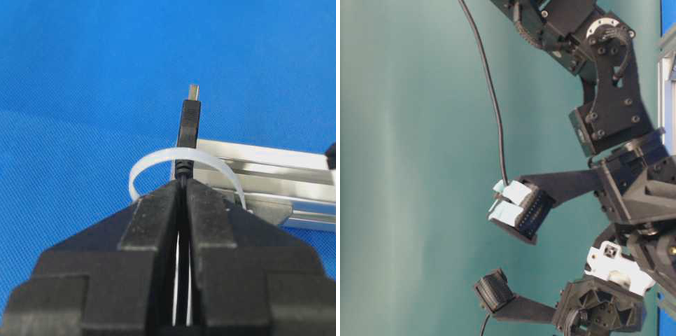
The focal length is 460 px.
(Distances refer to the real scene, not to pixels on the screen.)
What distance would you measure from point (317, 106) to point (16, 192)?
0.620 feet

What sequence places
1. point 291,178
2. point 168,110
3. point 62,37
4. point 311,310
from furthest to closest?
point 62,37 → point 168,110 → point 291,178 → point 311,310

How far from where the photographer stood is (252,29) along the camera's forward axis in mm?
326

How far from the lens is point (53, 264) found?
0.279 ft

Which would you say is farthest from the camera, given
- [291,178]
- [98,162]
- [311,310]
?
[98,162]

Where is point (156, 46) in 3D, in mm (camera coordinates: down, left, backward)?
(-81, 8, -305)

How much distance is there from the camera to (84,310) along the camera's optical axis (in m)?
0.078

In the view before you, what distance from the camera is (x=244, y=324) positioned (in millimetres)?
77

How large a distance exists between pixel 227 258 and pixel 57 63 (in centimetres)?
22.9

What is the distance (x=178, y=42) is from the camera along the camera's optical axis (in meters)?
0.310

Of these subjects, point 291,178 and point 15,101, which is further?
point 15,101

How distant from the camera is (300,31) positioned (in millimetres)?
331

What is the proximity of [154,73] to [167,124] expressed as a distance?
4.3cm

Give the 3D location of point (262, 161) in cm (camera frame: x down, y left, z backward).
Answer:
(-0.3, -4.6, -22.1)

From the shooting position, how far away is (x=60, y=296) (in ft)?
0.257

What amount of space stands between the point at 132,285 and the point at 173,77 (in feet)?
0.736

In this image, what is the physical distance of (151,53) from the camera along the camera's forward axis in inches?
11.85

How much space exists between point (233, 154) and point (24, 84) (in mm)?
135

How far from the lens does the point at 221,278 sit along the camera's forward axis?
81 mm

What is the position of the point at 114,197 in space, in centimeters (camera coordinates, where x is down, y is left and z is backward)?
(1.5, 2.8, -23.7)

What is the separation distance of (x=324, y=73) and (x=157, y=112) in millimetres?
123

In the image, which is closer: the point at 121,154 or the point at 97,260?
the point at 97,260
